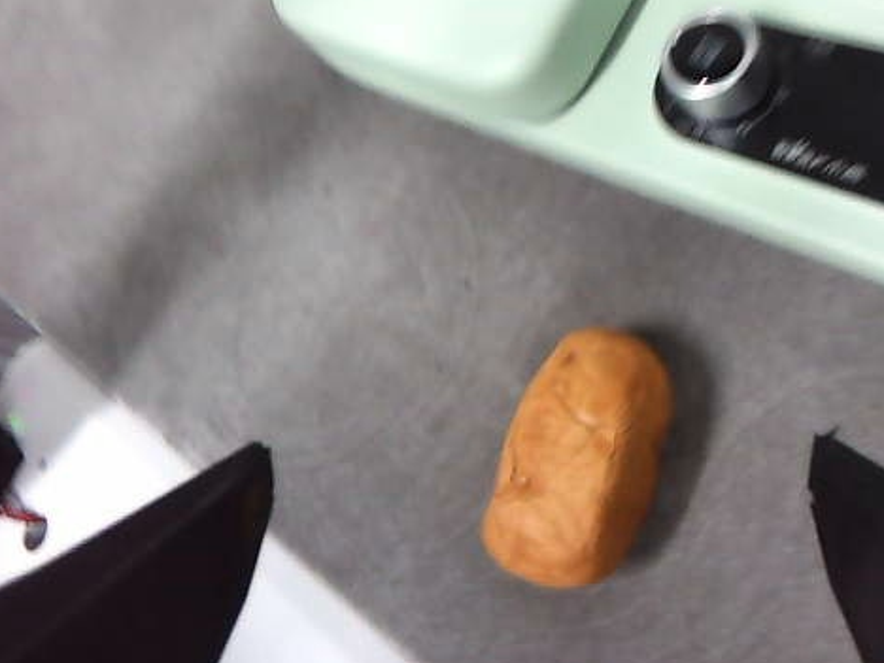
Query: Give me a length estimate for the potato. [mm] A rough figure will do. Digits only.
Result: 92
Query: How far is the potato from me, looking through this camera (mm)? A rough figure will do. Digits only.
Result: 285
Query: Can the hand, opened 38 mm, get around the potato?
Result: No.
